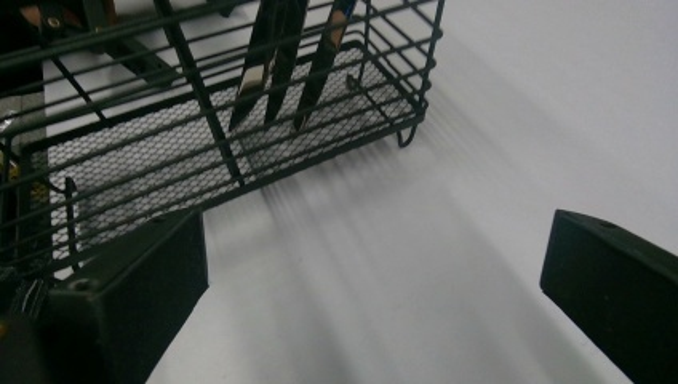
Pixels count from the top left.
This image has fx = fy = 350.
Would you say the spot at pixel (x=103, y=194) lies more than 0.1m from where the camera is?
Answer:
yes
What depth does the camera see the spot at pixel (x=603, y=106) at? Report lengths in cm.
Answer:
It's 22.7cm away.
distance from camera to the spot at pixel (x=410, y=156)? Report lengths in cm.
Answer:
That's 21.1cm.
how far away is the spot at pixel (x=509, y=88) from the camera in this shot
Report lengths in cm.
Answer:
Its depth is about 24.0cm.
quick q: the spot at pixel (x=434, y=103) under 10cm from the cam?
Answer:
no
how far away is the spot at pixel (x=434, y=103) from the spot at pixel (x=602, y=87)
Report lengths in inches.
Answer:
Roughly 4.6in.
